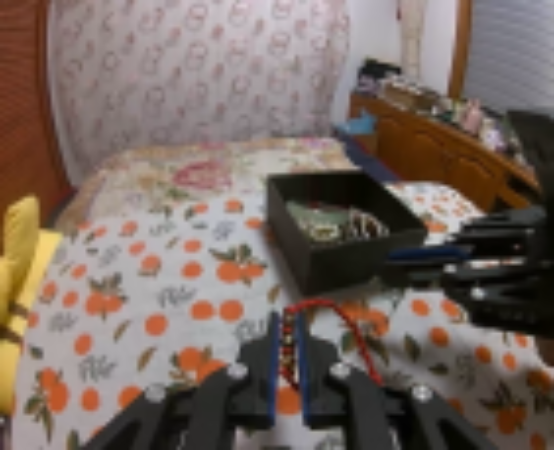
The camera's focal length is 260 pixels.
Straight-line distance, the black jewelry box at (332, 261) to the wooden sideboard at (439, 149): 1.593 m.
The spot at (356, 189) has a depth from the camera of 0.329 m.
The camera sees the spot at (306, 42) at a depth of 1.732 m.
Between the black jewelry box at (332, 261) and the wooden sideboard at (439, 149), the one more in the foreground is the black jewelry box.
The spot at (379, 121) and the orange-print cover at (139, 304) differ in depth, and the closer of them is the orange-print cover at (139, 304).
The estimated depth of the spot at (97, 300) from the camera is 0.204 m.
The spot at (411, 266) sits 0.147 m from the camera.
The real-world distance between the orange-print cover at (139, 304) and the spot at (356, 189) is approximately 0.282 m.
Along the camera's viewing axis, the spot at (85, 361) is 0.151 m out.
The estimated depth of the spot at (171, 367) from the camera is 0.162 m.
